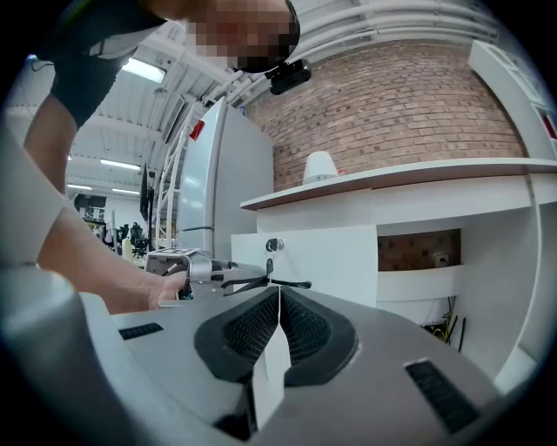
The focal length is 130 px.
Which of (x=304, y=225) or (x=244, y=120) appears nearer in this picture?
(x=304, y=225)

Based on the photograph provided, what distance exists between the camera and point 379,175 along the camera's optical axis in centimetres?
18.6

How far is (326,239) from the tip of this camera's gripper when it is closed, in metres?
0.209

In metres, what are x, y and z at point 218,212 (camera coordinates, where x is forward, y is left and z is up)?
(0.591, 0.295, 0.042)

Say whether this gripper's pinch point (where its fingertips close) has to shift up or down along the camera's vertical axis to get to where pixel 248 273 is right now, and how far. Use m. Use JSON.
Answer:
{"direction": "down", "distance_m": 0.028}

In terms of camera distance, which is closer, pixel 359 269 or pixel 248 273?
pixel 248 273

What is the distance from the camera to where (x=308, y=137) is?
924mm

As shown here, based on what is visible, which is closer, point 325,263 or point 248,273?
point 248,273

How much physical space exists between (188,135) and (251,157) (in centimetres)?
84.6

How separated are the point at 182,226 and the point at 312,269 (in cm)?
78.3

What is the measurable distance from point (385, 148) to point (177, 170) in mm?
1890

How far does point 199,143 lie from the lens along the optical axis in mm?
668

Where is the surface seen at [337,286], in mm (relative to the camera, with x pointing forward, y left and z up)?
(263, -126, -146)

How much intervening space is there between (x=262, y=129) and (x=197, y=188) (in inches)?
41.93

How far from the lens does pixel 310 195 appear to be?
292 millimetres

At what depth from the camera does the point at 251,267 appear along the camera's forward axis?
20.5cm

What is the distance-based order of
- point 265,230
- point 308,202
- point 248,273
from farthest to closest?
point 265,230 → point 308,202 → point 248,273

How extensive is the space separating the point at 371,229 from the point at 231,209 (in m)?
0.613

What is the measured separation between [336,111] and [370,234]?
106.6 centimetres

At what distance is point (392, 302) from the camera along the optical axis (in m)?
0.464

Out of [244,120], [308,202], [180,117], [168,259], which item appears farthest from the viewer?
[180,117]

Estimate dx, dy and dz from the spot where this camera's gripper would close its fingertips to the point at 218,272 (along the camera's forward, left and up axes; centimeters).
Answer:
(5.4, 7.6, -1.6)

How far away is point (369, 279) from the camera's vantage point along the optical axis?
0.229 metres

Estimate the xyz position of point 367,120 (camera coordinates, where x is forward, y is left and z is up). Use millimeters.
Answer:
(668, -591, 683)

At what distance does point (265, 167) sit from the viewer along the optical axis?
936 mm

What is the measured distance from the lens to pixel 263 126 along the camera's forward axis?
4.054 feet

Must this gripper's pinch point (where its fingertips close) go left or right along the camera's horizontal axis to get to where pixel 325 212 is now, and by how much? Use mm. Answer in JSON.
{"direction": "right", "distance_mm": 108}
